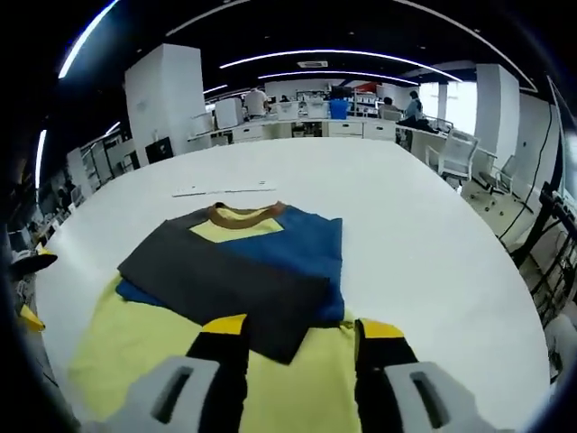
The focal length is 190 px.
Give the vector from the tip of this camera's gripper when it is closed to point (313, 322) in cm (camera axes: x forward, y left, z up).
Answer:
(2.6, -0.2, -2.6)

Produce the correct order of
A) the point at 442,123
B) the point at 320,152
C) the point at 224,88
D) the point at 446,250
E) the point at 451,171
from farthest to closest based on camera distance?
the point at 224,88 > the point at 442,123 > the point at 451,171 > the point at 320,152 > the point at 446,250

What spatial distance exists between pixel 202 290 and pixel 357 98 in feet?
20.329

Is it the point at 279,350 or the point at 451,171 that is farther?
the point at 451,171

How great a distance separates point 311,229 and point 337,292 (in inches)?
4.32

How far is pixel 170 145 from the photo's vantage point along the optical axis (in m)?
2.048

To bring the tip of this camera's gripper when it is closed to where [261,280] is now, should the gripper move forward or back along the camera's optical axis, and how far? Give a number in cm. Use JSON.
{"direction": "forward", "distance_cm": 6.6}

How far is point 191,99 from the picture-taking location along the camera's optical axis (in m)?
2.164

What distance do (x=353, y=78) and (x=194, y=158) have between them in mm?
6333

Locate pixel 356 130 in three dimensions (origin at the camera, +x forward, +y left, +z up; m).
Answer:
(1.879, -0.662, 1.138)

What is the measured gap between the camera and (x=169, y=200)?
1.341 ft

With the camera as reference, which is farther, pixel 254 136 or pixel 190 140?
pixel 190 140

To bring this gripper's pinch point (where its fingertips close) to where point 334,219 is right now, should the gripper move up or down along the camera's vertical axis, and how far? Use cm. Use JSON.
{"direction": "up", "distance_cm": 7.1}

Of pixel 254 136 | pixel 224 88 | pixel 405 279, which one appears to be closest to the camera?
pixel 405 279

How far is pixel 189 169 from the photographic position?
0.633 meters

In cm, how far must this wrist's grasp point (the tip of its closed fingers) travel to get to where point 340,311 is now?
3.9

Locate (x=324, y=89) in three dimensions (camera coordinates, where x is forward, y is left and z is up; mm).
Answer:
(4932, -839, 4593)

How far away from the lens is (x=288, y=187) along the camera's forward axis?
1.292 feet

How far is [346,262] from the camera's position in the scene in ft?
0.708

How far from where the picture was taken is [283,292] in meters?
0.176

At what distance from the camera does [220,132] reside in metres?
2.065

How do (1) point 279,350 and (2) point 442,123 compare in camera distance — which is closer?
(1) point 279,350

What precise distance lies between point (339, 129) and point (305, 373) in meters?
2.222

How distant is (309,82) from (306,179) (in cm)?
646.4

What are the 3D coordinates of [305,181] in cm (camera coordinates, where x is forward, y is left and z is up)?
(41.1, -1.5, 10.8)

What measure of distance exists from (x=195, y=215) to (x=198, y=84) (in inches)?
135.73

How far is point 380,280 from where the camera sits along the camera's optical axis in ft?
0.620
